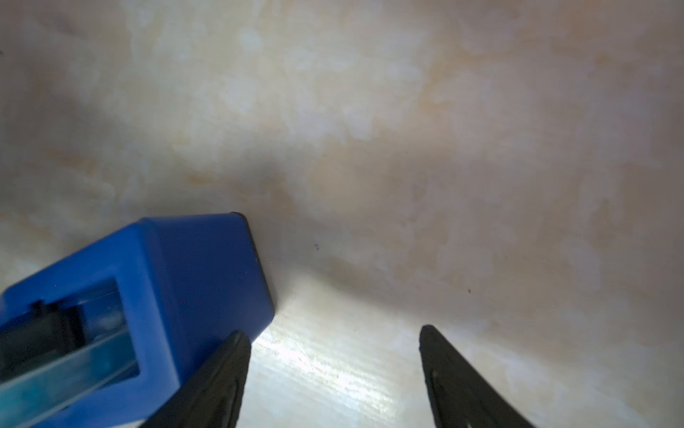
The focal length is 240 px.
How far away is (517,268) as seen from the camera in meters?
0.122

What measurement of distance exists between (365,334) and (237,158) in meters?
0.121

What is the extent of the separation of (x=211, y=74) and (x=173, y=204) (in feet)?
0.260

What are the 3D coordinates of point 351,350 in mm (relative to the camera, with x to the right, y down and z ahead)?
(10, 75, 133)

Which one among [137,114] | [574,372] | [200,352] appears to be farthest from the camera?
[137,114]

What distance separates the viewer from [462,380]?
0.066 meters

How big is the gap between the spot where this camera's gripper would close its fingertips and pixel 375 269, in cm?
4.7

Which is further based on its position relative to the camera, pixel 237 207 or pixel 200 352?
pixel 237 207

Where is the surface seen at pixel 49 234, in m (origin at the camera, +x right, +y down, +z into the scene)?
(-0.195, 0.019, 0.164)

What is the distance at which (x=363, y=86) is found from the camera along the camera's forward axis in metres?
0.136

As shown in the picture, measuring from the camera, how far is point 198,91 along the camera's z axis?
15.1 cm

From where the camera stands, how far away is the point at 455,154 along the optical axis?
0.128m

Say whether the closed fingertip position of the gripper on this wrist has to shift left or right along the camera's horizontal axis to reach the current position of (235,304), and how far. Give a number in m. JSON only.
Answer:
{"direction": "left", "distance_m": 0.044}

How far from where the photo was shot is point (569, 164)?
0.120 meters

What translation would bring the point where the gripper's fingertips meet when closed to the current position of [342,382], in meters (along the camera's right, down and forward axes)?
(0.004, 0.041, 0.038)

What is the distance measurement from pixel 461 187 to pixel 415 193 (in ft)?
0.078

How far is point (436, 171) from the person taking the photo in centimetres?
12.9

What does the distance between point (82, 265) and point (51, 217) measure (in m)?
0.138

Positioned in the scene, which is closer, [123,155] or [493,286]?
[493,286]

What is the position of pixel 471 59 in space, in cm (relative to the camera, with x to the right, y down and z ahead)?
(7.4, -7.3, 12.8)

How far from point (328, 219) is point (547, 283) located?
11.5 centimetres

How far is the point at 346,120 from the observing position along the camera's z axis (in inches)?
5.39

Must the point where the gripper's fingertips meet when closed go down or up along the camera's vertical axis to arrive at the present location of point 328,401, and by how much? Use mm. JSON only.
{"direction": "down", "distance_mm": 51}

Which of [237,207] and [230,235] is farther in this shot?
[237,207]

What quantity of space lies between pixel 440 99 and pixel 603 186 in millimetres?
89

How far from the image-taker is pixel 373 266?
13.3cm

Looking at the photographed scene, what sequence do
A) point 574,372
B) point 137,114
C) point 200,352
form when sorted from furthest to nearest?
1. point 137,114
2. point 574,372
3. point 200,352
